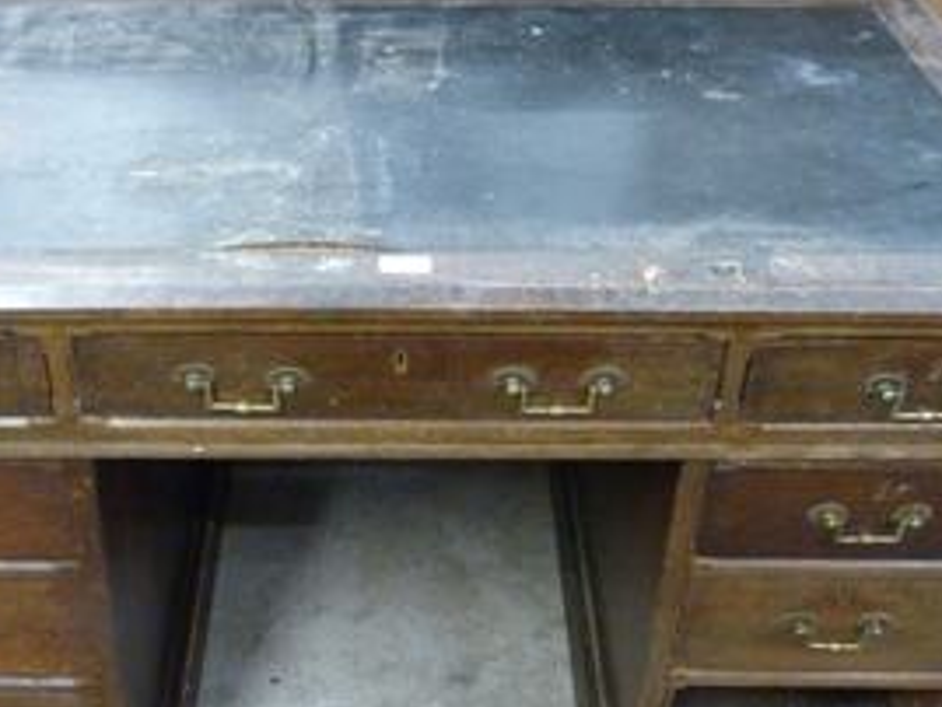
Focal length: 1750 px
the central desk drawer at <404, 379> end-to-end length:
0.54 m
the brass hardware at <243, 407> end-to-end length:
0.11 m
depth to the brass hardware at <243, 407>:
1.50 m
